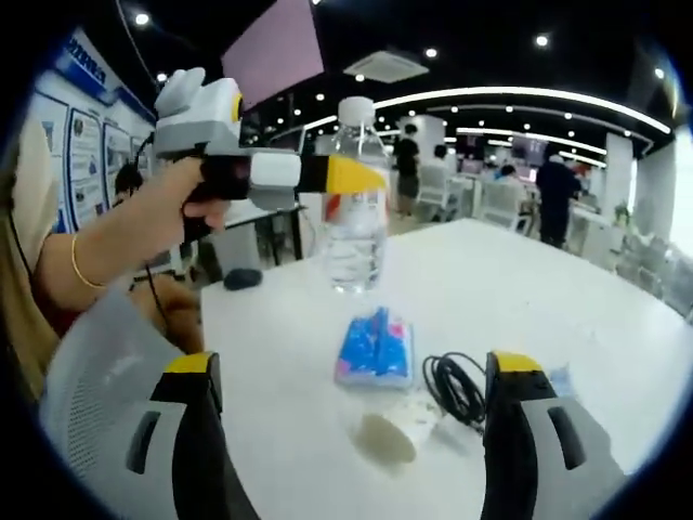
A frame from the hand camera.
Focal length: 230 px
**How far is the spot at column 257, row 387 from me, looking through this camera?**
roughly 25.4 cm

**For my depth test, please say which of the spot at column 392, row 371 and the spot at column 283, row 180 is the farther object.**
the spot at column 392, row 371

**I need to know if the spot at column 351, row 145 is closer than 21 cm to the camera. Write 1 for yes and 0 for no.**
1

